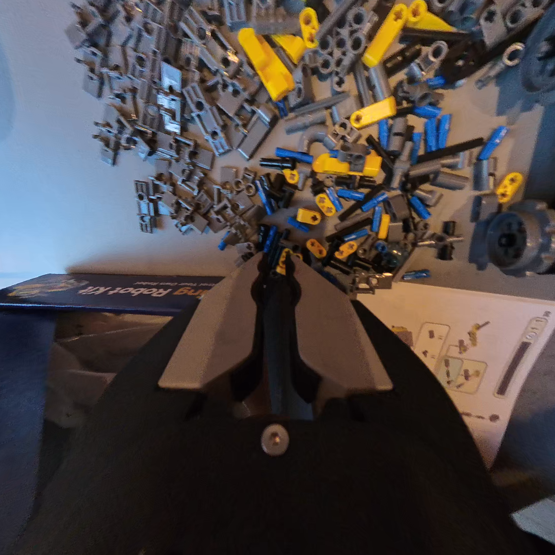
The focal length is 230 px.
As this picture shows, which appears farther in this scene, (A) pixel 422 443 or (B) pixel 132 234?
(B) pixel 132 234

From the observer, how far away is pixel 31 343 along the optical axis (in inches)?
5.37

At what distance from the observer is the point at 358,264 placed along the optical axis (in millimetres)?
159

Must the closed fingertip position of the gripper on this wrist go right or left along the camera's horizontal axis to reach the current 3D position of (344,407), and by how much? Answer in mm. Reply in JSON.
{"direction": "right", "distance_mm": 17}

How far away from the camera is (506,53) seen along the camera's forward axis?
10.8 cm

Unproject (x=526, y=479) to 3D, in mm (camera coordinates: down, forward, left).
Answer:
(178, 205, -219)

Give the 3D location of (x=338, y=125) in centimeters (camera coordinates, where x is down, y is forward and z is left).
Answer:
(-8.7, 13.4, -3.5)

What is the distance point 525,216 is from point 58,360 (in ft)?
0.85

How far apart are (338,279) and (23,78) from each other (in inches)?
10.38

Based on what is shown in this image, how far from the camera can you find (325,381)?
0.216ft

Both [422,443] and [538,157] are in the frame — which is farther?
[538,157]

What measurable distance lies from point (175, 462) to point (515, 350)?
0.22m

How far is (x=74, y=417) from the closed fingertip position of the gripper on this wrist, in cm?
18.5

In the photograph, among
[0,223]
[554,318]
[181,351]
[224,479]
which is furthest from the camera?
[0,223]

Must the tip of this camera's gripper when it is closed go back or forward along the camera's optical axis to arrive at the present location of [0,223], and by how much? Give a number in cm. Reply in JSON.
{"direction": "forward", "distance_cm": 6.7}

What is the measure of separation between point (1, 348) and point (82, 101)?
0.17 meters

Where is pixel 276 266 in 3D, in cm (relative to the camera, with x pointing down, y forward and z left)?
(-0.9, 17.4, 0.1)

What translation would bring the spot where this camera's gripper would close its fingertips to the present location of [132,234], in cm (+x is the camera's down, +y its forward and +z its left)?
(-2.1, 4.3, 12.1)

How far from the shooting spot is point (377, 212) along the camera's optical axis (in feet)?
0.48

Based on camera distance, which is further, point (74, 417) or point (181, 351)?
point (74, 417)

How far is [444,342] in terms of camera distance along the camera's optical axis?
174 mm

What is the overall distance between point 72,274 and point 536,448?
1.390ft

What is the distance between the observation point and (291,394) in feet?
0.74

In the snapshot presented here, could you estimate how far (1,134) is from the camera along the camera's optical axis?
183mm

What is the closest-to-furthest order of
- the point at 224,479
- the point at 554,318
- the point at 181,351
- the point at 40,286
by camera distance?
the point at 224,479 → the point at 181,351 → the point at 554,318 → the point at 40,286

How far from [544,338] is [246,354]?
0.690ft

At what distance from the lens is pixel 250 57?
12.4 cm
